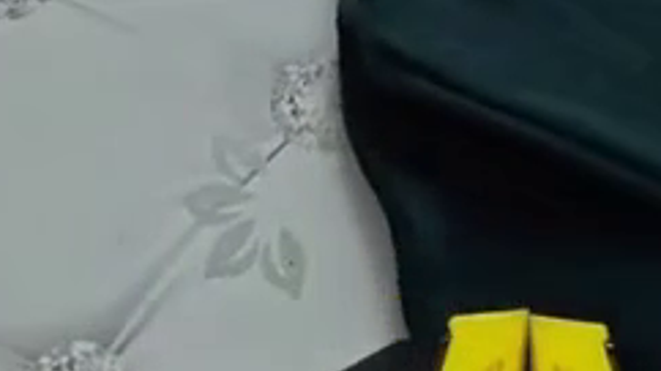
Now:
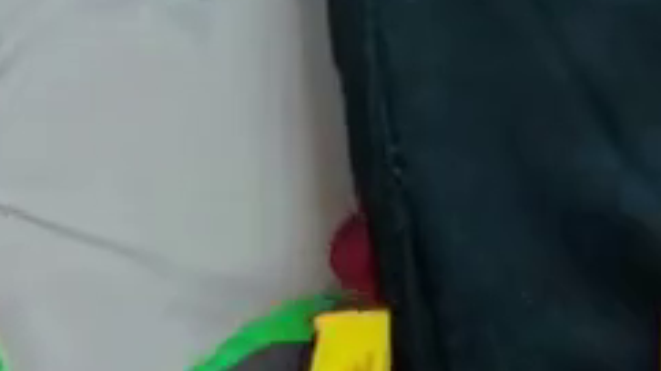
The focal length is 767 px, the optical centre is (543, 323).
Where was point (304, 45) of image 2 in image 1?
[380, 294]
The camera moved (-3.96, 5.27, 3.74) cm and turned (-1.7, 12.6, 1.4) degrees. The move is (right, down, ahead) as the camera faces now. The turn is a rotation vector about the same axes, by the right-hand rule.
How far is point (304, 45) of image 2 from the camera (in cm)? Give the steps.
Match in image 1: (380, 294)
Lens distortion: too large to triangulate
Depth ≈ 17.0 cm
